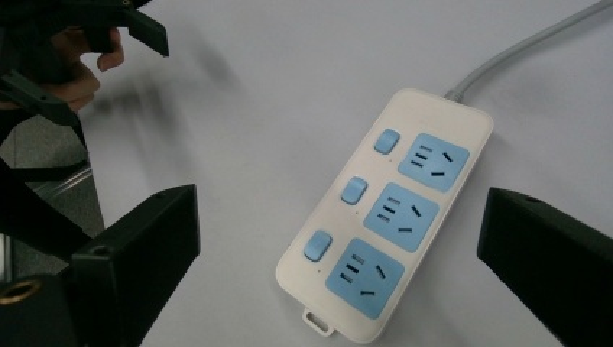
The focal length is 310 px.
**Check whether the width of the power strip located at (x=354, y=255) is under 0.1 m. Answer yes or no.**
yes

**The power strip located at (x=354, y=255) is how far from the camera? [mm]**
approx. 183 mm

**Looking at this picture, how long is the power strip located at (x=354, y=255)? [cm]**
approx. 17.4 cm

